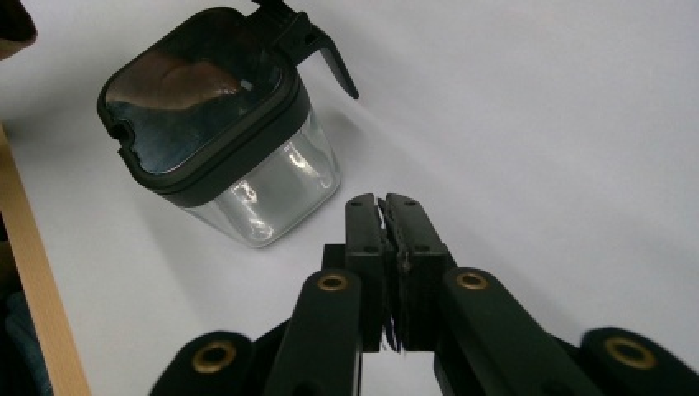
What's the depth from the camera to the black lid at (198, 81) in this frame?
5.5 inches.

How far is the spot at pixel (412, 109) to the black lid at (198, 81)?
5.0 inches.

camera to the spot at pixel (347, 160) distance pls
8.5 inches.

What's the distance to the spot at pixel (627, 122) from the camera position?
7.5 inches.

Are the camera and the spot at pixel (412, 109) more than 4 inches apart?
Yes.

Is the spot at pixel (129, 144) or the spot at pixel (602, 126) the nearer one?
The spot at pixel (129, 144).

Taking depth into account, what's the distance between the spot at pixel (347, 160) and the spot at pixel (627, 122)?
6.1 inches.

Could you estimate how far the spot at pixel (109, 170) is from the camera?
9.9 inches.

